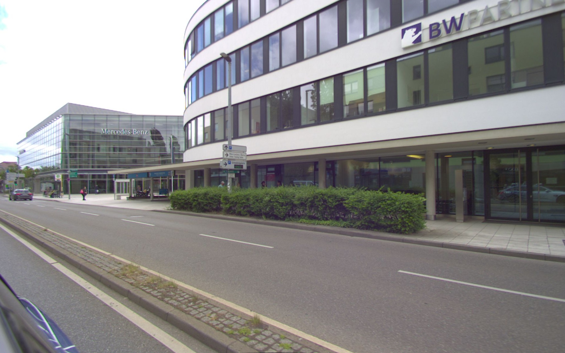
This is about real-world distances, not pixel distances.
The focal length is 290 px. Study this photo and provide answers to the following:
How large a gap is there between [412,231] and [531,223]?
6100 millimetres

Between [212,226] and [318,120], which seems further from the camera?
[318,120]

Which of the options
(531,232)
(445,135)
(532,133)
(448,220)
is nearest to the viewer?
(532,133)

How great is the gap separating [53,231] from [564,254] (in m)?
15.5

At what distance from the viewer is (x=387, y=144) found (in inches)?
515

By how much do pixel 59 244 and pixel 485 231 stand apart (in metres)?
13.0

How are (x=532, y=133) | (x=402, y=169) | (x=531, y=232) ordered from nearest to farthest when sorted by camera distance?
1. (x=532, y=133)
2. (x=531, y=232)
3. (x=402, y=169)

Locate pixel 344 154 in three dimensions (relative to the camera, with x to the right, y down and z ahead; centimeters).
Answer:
(284, -86, 1265)

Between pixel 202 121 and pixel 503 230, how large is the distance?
20928 mm

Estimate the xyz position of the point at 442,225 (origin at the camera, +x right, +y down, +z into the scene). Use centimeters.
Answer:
(671, 197, 1198)

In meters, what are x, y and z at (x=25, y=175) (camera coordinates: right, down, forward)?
(-53.46, -0.05, 62.13)

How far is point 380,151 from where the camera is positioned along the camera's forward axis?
1161 centimetres

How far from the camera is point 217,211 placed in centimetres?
1551

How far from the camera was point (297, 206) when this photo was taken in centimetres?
1179

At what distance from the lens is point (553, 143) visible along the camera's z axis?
935cm

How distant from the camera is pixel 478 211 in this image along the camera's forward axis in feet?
40.1

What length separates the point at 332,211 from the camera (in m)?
11.8

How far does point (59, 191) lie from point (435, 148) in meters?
51.5

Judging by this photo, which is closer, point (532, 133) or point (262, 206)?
point (532, 133)

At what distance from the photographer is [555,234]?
9.28m

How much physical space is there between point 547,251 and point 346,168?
1101cm

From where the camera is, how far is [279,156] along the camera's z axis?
15.1 meters

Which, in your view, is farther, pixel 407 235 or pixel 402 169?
pixel 402 169
